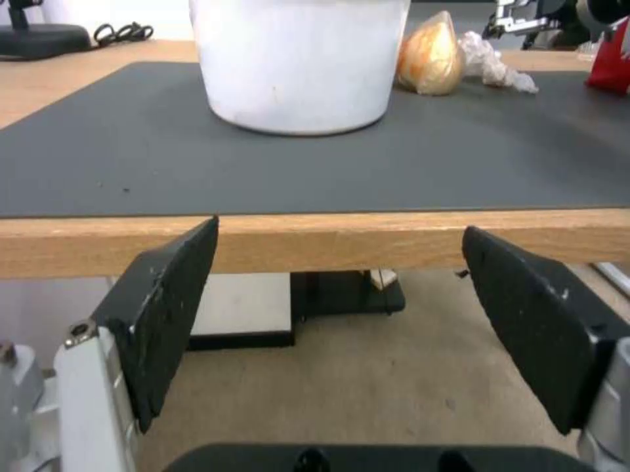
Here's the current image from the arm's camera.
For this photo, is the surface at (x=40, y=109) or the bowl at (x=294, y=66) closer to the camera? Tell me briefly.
Going with the bowl at (x=294, y=66).
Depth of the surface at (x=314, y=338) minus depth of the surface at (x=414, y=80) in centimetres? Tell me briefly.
Around 77.5 cm deeper.
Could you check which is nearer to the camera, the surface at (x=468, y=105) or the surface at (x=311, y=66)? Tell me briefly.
Going with the surface at (x=311, y=66).
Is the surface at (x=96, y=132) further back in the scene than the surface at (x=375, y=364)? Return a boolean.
False
